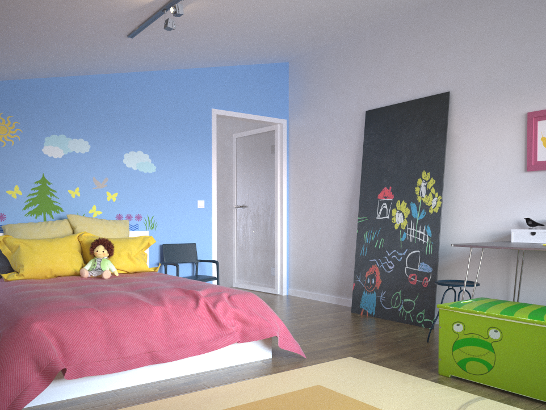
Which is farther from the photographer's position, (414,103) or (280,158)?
(280,158)

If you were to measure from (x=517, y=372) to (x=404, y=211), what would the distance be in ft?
7.10

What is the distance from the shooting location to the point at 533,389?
249cm

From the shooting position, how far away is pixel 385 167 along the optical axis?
482 cm

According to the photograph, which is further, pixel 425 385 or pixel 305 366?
pixel 305 366

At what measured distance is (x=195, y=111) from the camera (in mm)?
5413

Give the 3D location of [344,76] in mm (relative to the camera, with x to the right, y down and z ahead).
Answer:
(761, -1359, 5409)

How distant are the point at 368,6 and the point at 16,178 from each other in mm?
3309

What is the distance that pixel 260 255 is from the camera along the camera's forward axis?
637 centimetres

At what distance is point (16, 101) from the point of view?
14.4 feet

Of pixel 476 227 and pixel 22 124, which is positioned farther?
pixel 22 124

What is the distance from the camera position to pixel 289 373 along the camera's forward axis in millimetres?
2931

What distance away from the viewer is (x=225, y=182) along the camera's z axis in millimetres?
7332

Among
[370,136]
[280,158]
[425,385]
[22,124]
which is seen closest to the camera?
[425,385]

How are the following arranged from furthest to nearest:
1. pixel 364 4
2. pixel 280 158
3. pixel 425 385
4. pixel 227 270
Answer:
1. pixel 227 270
2. pixel 280 158
3. pixel 364 4
4. pixel 425 385

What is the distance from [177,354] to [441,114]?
3.01 m

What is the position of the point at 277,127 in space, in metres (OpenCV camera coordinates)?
(0.05, -0.94, 6.15)

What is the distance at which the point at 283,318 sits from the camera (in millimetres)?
4642

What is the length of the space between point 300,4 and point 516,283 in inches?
105

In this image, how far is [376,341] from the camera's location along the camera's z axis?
3767 mm

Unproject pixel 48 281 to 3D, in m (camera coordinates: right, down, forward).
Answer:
(-1.66, 0.57, 3.68)

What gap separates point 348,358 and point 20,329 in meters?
1.97

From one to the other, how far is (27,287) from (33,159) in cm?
153
